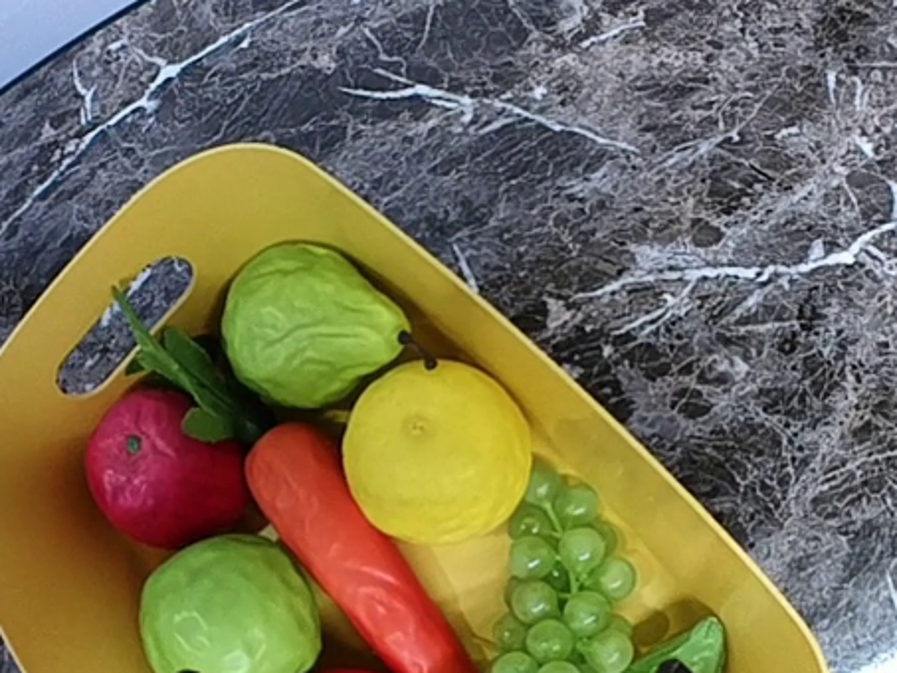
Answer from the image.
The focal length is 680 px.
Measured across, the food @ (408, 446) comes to 7.3 centimeters.
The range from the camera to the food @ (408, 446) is 24.1 centimeters.
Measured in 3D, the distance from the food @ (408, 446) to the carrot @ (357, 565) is 6.3 centimeters.
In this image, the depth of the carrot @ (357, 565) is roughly 26.7 centimeters.
